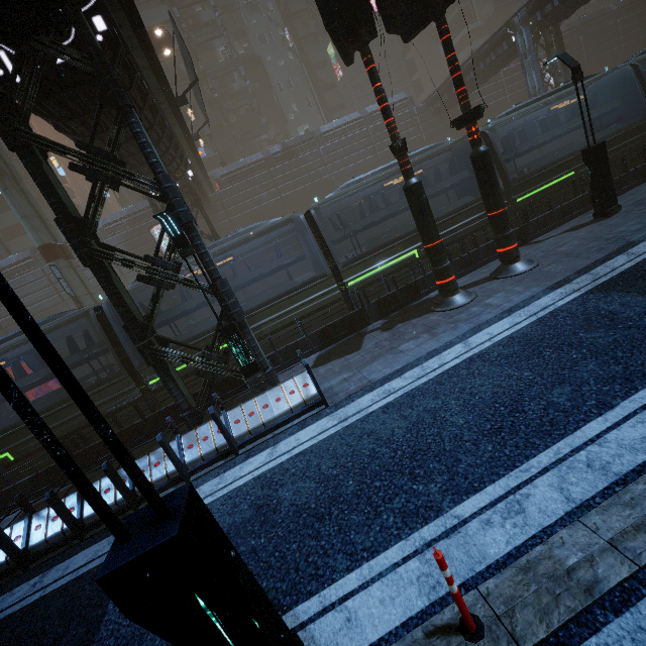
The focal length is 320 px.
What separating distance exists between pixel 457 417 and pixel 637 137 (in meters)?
18.3

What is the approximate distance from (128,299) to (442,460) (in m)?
8.91

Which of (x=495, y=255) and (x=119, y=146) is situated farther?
(x=495, y=255)

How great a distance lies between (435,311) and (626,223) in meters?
6.61

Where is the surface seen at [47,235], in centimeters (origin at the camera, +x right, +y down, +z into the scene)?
(-1747, -555, 2052)

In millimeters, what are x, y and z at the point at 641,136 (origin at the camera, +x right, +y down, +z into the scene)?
(14635, -8558, 14844)

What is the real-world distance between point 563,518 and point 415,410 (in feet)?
9.32

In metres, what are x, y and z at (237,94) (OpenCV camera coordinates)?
(-11.64, -31.21, 44.09)

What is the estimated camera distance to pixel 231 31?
42.2 meters

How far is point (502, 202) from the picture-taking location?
9.94 metres

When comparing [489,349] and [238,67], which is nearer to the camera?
[489,349]

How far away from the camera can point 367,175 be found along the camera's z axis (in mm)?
13430

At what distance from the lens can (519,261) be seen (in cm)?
1033

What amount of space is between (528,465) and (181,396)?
8.61 meters

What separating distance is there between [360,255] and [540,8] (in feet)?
80.0

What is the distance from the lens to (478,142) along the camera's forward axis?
9.59 m

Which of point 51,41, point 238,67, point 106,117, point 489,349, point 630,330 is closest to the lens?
point 630,330

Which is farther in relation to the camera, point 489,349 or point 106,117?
point 106,117

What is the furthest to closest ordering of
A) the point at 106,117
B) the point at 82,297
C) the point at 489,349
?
the point at 82,297, the point at 106,117, the point at 489,349

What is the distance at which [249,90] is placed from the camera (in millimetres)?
41688

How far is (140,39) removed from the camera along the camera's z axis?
438 inches

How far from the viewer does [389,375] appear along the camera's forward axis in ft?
25.4

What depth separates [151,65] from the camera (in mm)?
12477
